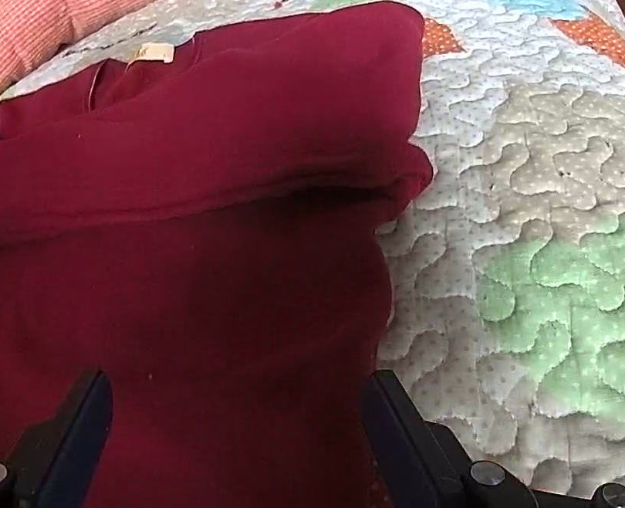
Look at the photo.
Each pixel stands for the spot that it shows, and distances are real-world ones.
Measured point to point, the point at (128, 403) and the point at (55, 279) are 4 inches apart.
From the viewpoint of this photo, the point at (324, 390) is 6 inches away.
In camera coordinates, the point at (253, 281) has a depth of 7 inches.
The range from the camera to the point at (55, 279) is 9 inches.
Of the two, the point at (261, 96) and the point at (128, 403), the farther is the point at (261, 96).
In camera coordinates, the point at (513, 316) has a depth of 6 inches.
